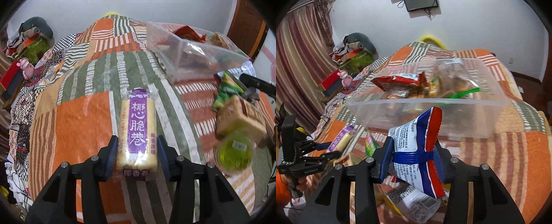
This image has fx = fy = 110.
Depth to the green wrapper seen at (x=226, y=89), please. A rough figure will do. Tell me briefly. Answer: Around 110 mm.
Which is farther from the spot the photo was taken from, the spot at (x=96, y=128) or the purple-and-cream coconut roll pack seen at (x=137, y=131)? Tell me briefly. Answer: I think the spot at (x=96, y=128).
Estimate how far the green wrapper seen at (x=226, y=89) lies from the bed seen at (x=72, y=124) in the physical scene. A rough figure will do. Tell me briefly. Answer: The distance is about 237 mm.
